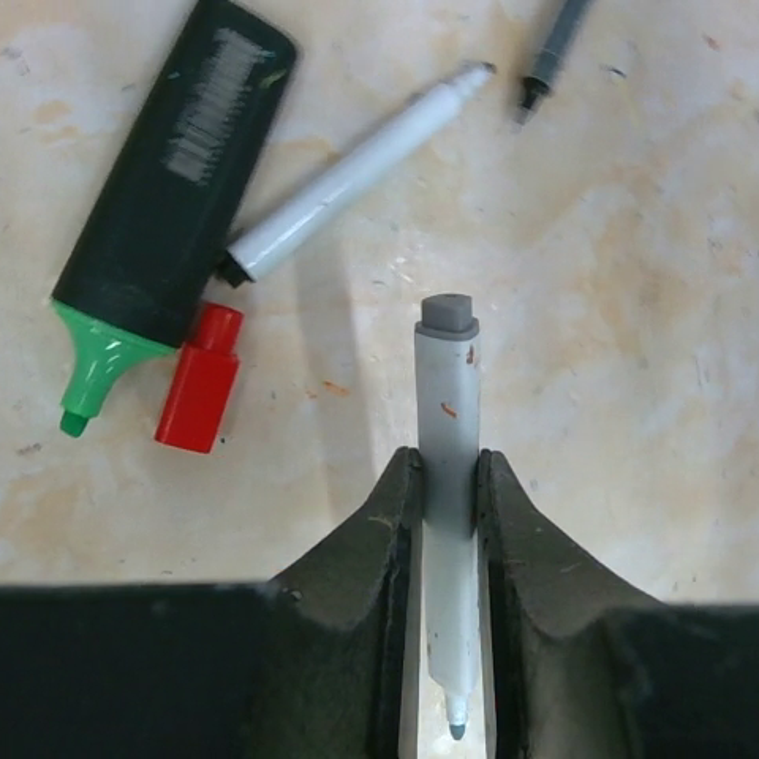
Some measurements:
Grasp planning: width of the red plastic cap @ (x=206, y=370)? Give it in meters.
0.012 m.
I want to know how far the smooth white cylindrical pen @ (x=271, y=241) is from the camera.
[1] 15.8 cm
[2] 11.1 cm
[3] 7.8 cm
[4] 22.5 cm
1
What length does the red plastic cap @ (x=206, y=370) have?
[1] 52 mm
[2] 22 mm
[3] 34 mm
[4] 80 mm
3
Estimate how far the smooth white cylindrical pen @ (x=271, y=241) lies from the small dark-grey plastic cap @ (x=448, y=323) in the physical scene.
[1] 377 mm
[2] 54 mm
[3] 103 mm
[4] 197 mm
2
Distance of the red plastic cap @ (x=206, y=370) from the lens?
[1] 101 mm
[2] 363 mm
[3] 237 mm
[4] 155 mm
4
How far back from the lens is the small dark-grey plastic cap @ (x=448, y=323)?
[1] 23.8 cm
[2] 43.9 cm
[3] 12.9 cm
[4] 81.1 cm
3
